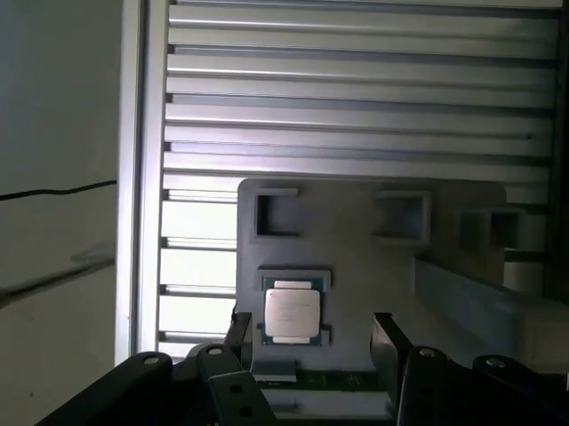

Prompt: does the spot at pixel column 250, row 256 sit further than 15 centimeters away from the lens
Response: Yes.

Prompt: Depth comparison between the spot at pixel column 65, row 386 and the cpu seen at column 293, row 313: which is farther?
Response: The spot at pixel column 65, row 386.

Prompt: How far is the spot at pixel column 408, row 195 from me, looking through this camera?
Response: 24.6 centimeters.

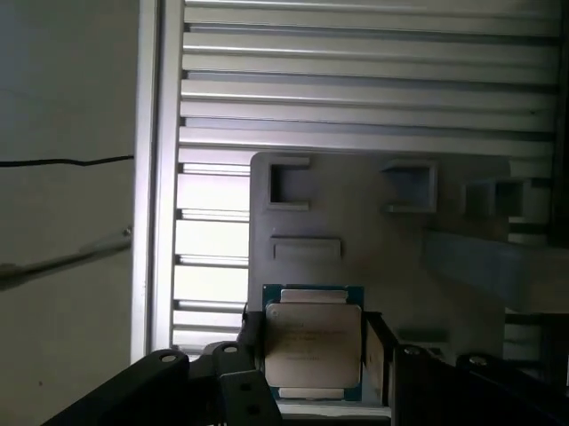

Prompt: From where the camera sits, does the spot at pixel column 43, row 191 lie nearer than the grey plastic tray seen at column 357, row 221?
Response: No.

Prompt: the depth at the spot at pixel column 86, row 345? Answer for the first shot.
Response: 113.9 centimeters.

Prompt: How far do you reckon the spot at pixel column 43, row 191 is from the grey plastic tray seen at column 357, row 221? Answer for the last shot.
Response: 121.9 centimeters.

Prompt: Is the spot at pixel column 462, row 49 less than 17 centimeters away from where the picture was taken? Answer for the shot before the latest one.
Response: No.

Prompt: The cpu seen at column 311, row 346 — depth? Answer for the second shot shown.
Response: 15.6 centimeters.

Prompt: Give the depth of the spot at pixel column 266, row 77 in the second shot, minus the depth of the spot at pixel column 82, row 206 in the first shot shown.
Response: -83.4 centimeters.

